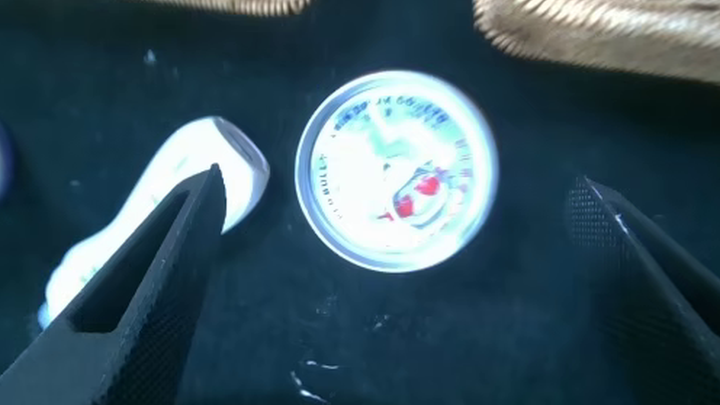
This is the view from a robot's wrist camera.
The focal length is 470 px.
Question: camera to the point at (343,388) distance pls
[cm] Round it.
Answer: 25 cm

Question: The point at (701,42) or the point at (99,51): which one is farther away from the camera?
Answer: the point at (99,51)

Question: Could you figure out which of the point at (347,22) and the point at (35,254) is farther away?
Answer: the point at (35,254)

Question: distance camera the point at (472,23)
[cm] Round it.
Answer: 22 cm

